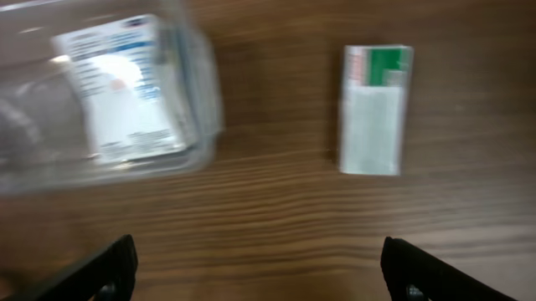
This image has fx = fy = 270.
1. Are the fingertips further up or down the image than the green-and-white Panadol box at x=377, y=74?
down
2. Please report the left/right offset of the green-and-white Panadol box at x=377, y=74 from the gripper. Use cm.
10.1cm to the right
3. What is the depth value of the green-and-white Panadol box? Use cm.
24.7cm
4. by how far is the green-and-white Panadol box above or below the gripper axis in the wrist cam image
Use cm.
3.1cm up
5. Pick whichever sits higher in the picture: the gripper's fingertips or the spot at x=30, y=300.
the gripper's fingertips
